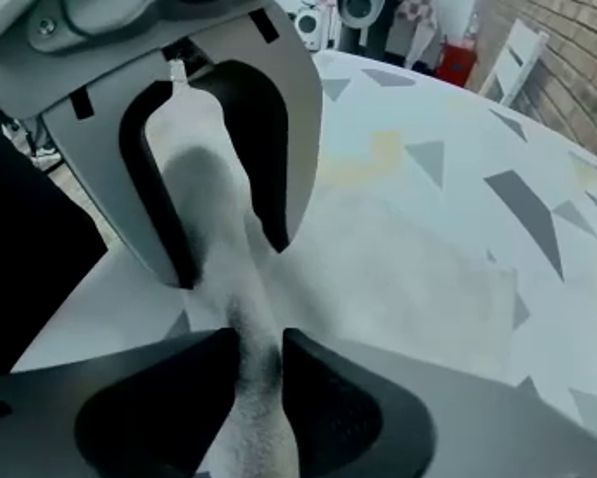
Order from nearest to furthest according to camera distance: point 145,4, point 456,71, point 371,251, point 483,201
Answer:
point 145,4 < point 371,251 < point 483,201 < point 456,71

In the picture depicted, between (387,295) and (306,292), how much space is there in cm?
5.0

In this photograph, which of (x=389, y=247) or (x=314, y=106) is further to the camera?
(x=389, y=247)

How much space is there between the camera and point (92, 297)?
133mm

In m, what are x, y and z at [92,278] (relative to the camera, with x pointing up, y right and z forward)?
(-0.030, -0.133, 0.140)

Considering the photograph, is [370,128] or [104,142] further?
[370,128]

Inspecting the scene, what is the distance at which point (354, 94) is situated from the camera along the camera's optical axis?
0.964ft

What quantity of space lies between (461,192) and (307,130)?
17.1 centimetres

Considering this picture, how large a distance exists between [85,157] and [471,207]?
267mm

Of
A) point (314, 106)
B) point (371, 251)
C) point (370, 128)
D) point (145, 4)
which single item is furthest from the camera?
point (370, 128)

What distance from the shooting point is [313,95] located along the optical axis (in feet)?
0.370

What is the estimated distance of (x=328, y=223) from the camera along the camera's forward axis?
0.184m

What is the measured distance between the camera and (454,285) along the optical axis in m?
0.166

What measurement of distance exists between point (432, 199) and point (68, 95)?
0.245m

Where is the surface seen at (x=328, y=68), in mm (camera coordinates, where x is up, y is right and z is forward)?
(247, 50, 335)

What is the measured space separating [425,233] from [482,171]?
0.122 m

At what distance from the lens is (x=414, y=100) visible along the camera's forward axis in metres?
0.300

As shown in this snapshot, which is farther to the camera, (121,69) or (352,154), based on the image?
(352,154)

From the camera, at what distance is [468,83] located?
1380 mm

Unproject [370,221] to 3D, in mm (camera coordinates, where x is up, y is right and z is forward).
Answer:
(12, 52, 188)

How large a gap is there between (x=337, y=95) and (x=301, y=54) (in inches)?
8.24

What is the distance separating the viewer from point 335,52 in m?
0.374

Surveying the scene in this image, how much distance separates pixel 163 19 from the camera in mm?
72
